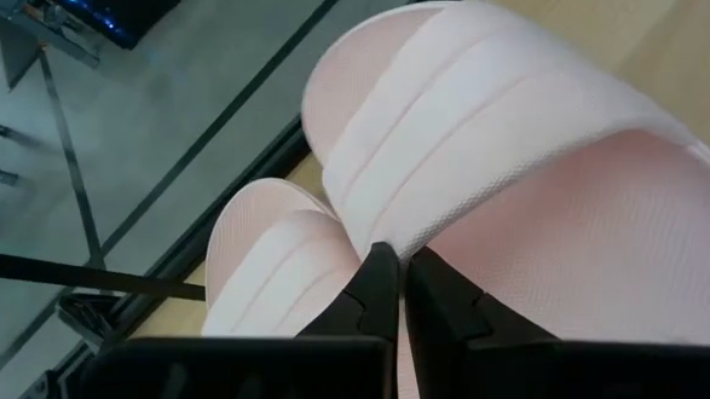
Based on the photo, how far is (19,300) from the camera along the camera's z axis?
1876 mm

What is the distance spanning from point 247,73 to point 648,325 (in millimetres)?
1783

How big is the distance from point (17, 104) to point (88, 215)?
1544 mm

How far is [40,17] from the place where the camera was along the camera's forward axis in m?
2.132

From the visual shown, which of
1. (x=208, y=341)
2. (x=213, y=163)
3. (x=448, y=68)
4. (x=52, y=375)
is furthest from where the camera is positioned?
(x=213, y=163)

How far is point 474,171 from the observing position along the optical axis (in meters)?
0.100

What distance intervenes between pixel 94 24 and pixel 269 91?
1.246m

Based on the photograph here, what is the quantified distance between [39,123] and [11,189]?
443 mm

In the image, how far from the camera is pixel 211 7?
79.27 inches

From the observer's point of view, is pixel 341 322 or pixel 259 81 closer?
pixel 341 322

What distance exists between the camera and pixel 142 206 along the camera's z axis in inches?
67.53

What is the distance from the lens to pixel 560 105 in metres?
0.100

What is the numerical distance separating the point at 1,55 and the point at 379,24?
4.181 m

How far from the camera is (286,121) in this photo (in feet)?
4.963

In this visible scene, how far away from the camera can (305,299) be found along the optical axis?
158 millimetres

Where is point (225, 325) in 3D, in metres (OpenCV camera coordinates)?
(-0.061, 0.059, 0.184)

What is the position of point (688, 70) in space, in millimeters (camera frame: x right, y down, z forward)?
(149, -58, 174)

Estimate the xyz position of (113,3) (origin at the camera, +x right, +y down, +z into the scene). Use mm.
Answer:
(-1279, -1040, 2040)

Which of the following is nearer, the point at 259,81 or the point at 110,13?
the point at 259,81

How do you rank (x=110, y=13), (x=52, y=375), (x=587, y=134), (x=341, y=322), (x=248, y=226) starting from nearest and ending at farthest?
(x=341, y=322), (x=587, y=134), (x=248, y=226), (x=52, y=375), (x=110, y=13)

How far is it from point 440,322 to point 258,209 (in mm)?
170

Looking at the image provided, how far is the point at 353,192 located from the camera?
13.4 cm

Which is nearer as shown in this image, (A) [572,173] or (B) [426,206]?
(B) [426,206]
